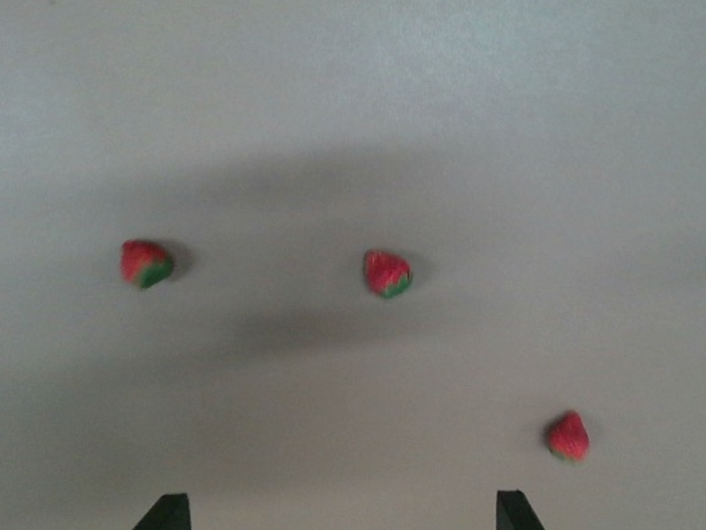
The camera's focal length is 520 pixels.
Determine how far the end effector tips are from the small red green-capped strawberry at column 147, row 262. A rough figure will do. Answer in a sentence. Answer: From the fingertips, the distance to the small red green-capped strawberry at column 147, row 262 comes to 27 cm.
